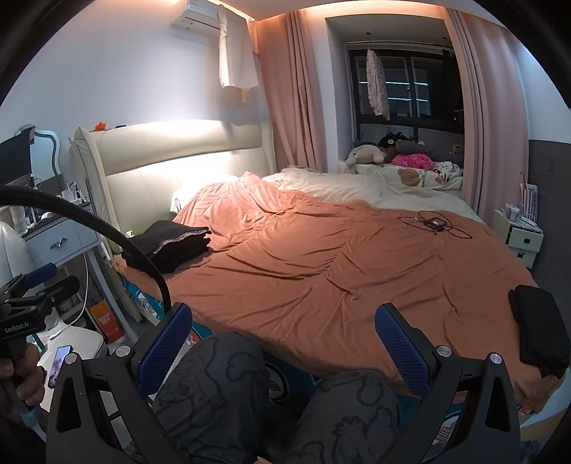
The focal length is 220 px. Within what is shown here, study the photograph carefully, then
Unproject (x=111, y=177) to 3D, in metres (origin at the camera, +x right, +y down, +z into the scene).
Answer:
(-0.868, -0.366, 0.884)

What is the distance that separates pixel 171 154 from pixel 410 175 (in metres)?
1.76

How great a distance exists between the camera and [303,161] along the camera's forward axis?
1849 millimetres

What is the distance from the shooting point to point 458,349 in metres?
0.33

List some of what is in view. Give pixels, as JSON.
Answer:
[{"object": "small white cabinet", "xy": [521, 239]}]

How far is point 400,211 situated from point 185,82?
1657 mm

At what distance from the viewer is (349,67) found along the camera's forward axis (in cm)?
196.4

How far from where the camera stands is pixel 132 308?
3.114ft

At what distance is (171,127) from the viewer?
117.7 cm

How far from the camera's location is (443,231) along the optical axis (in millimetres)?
836

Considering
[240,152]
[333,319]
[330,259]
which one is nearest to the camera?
[333,319]

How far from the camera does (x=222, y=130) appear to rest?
1.55 metres

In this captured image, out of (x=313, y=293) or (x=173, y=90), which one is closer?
(x=313, y=293)

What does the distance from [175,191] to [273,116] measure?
1112mm

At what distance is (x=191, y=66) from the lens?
3.899ft

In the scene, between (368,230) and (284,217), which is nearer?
(368,230)

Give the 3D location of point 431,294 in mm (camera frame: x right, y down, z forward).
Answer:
(411, 124, 518)

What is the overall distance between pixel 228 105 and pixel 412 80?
6.663 feet
